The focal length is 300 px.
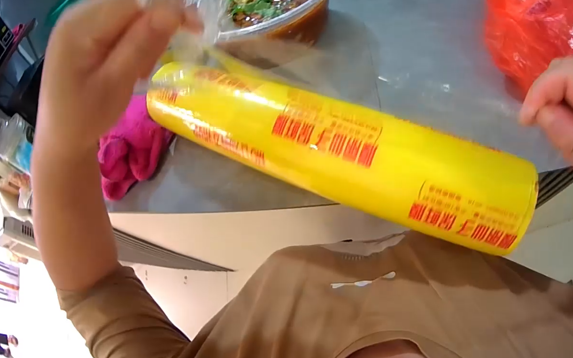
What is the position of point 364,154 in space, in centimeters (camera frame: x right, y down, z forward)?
(5.9, -1.8, 21.6)

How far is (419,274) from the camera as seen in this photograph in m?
0.242

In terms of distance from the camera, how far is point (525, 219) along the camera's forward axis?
6.39 inches

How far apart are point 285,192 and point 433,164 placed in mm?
165

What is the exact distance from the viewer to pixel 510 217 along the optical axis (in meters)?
0.168

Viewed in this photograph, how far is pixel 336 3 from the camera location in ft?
1.390

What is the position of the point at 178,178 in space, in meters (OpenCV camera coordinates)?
(-0.140, 0.002, 0.365)

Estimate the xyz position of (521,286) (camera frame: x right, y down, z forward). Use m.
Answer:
(0.195, 0.103, 0.182)

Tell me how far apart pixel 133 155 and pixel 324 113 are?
10.59 inches

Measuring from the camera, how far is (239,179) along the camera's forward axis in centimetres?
33.9

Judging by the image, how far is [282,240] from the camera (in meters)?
1.753

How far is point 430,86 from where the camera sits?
0.318m

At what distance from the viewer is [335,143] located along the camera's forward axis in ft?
0.743

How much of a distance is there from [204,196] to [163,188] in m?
0.068

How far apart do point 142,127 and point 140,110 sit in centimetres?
2.7

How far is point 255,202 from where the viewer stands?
326mm

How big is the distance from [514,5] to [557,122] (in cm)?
28.3

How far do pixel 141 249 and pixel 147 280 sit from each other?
0.665m
